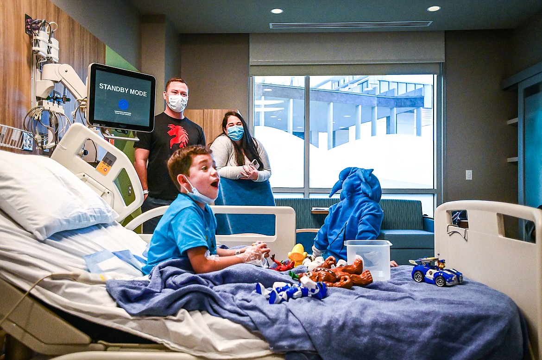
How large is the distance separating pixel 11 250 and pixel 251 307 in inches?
28.5

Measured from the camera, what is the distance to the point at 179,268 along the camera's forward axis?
135 centimetres

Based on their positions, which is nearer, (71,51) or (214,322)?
(214,322)

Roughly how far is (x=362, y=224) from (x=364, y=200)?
0.96 feet

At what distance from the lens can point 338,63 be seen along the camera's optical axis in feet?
16.0

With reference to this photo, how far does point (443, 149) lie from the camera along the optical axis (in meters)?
4.85

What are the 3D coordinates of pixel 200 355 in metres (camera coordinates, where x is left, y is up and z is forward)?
(0.19, -0.48, 1.12)

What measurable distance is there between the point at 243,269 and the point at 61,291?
543mm

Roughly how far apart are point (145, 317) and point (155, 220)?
183 centimetres

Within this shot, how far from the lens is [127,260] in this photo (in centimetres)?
160

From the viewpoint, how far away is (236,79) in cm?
496

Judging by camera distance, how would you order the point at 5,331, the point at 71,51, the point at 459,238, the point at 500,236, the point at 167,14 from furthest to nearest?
1. the point at 167,14
2. the point at 71,51
3. the point at 459,238
4. the point at 500,236
5. the point at 5,331

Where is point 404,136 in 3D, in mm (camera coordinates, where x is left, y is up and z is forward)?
(-1626, 533, 5027)

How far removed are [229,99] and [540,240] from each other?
4.19m

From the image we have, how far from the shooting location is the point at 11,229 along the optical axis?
50.6 inches

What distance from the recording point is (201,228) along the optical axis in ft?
4.68

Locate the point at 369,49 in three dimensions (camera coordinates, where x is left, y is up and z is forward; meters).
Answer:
(-1.16, 1.53, 4.85)

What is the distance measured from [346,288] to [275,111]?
391cm

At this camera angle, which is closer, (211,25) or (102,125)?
(102,125)

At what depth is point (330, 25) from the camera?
457cm

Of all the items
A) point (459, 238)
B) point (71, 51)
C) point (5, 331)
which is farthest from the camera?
point (71, 51)

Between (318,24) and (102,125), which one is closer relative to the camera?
(102,125)

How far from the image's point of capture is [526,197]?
434cm
